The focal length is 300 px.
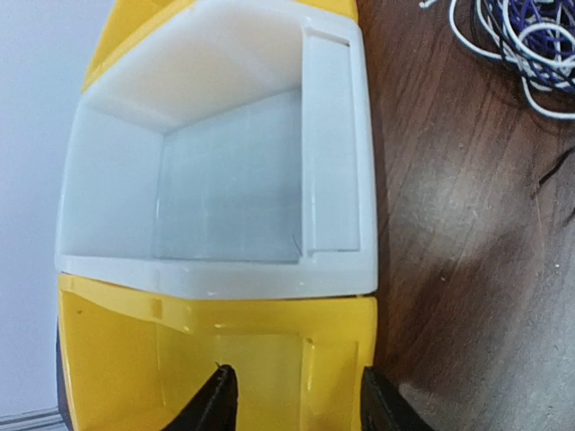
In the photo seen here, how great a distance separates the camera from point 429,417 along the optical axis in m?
0.112

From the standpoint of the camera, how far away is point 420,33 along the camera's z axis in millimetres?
131

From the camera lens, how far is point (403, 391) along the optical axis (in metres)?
0.120

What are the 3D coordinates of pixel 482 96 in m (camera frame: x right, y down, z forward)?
(0.088, -0.060, 0.114)

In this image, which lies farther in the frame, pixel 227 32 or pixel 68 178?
pixel 68 178

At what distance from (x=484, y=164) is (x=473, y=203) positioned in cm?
1.8

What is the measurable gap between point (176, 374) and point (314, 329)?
0.508 feet

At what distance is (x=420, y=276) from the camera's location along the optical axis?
0.407 ft

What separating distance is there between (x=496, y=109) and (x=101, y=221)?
235 mm

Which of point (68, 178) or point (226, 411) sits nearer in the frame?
point (226, 411)

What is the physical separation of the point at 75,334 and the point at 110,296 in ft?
0.276

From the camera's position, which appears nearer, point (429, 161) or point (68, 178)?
point (429, 161)

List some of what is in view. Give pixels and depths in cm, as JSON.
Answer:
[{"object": "small yellow bin", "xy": [269, 350], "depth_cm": 15.5}]

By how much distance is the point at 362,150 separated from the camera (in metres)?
0.109

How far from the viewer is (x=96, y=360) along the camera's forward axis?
6.23 inches

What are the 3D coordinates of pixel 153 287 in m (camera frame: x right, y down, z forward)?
(-0.047, 0.021, 0.091)

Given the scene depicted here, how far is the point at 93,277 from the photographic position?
0.386 feet

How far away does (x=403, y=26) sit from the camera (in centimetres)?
13.6
